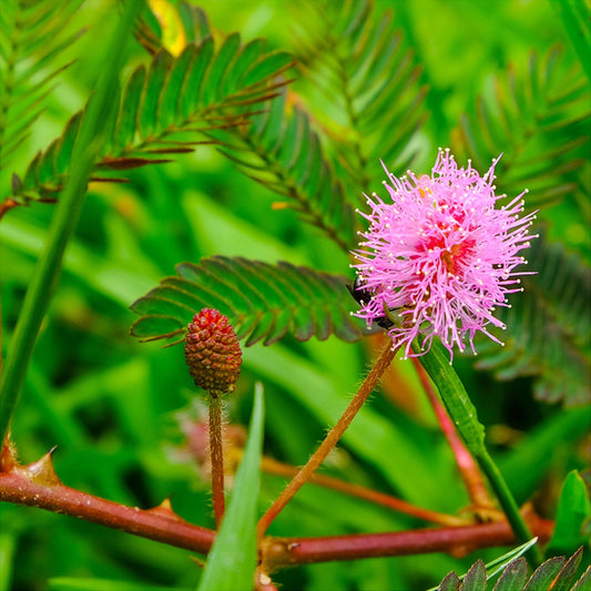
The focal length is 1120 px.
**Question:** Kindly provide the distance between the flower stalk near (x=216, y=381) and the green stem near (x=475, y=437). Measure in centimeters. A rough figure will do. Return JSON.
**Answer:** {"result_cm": 3}

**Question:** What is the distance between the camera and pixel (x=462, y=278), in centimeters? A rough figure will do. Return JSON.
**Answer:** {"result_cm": 10}

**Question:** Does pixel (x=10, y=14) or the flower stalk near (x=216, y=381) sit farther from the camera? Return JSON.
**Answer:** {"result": "pixel (x=10, y=14)"}

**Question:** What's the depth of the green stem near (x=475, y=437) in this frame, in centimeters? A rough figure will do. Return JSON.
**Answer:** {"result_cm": 11}

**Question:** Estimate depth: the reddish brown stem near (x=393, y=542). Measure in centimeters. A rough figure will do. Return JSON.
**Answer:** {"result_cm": 12}

